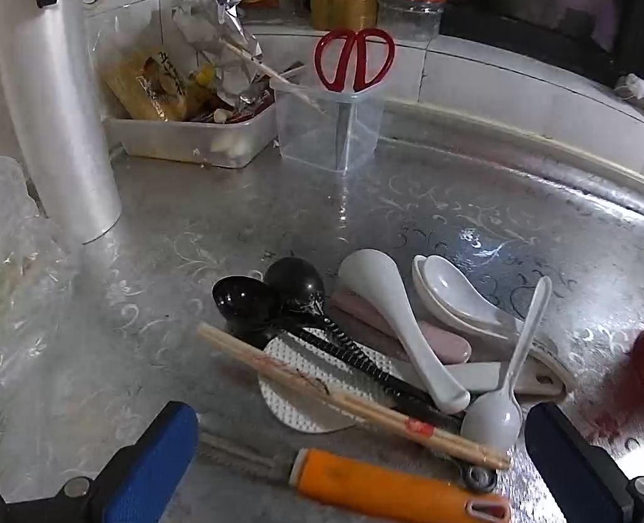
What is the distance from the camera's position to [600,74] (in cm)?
38.0

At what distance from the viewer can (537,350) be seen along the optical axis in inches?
8.50

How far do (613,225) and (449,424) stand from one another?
344 mm

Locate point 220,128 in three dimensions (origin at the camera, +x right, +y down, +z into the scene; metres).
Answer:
(-0.103, -0.133, 0.359)

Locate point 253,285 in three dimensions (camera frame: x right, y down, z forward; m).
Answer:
(-0.046, 0.016, 0.255)

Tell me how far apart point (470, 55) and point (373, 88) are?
14.8cm

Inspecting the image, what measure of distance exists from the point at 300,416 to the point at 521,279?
21.2 cm

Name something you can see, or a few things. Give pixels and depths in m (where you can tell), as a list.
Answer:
- orange-handled peeler [399, 490]: 0.162 m
- white plastic spoon [512, 365]: 0.213 m
- white pipe [48, 71]
- patterned steel counter [424, 215]: 0.347 m

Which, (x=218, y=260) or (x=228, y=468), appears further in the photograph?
(x=218, y=260)

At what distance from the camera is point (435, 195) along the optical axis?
37.2cm

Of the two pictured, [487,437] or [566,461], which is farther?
[487,437]

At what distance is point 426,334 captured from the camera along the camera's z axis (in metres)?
0.239

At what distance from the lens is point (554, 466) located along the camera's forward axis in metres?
0.075

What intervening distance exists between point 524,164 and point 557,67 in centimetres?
16.2

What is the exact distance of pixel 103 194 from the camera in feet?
1.041

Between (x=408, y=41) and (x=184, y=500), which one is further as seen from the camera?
(x=408, y=41)

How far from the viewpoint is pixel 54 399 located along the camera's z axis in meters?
0.205

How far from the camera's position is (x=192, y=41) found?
0.403 meters
